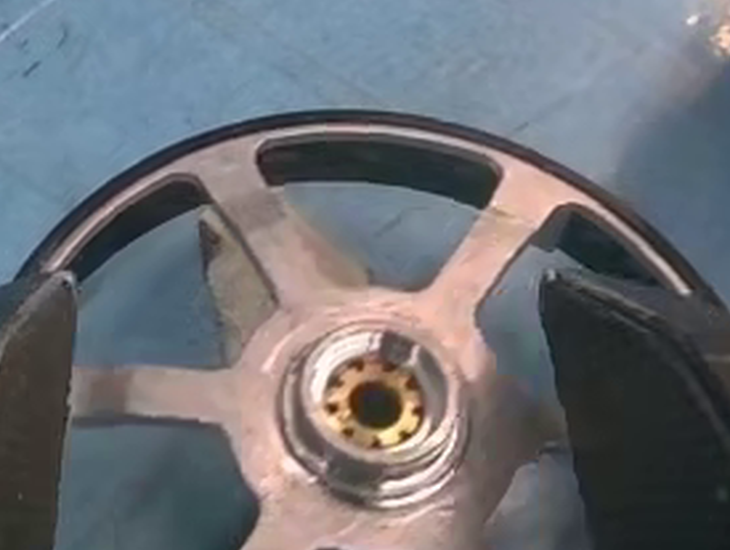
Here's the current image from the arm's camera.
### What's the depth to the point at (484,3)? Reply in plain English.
Measured from the camera, the point at (484,3) is 0.180 m away.

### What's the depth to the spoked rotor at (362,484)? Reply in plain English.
Measured from the camera, the spoked rotor at (362,484) is 0.112 m away.

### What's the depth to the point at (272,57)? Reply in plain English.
Measured from the camera, the point at (272,57) is 0.167 m away.

